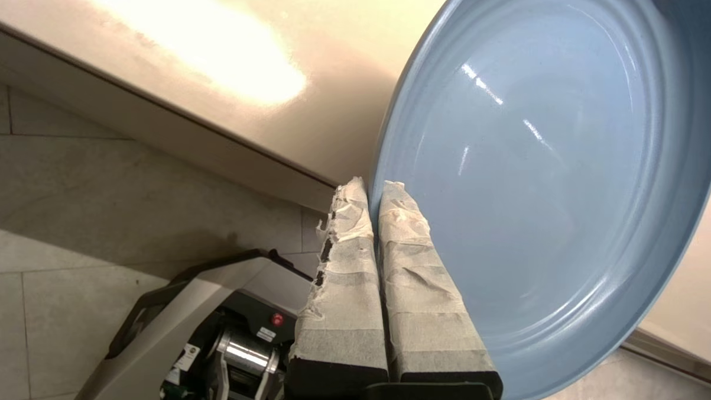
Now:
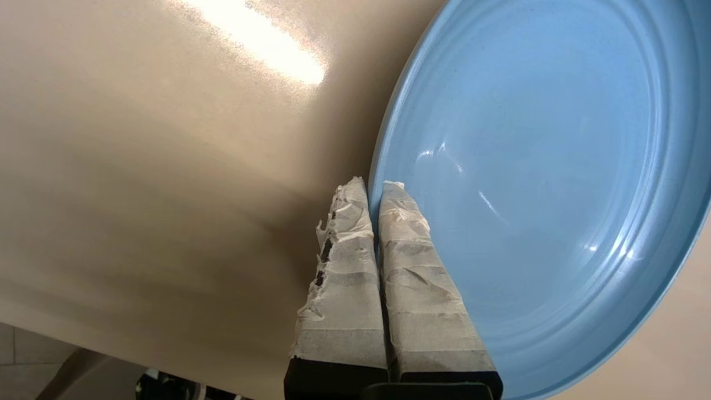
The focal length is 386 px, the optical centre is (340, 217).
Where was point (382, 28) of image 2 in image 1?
out of view
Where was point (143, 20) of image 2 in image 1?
out of view
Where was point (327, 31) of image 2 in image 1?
out of view
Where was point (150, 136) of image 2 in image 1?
out of view
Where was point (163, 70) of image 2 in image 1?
out of view
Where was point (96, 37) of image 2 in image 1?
out of view
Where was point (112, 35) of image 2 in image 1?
out of view
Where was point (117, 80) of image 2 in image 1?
out of view
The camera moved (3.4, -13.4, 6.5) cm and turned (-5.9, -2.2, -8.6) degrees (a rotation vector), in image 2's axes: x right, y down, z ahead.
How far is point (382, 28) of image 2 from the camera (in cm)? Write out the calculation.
Match in image 1: out of view, so can't triangulate
Depth ≈ 14.3 cm
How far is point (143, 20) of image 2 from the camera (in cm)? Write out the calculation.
Match in image 1: out of view, so can't triangulate
Depth ≈ 11.9 cm
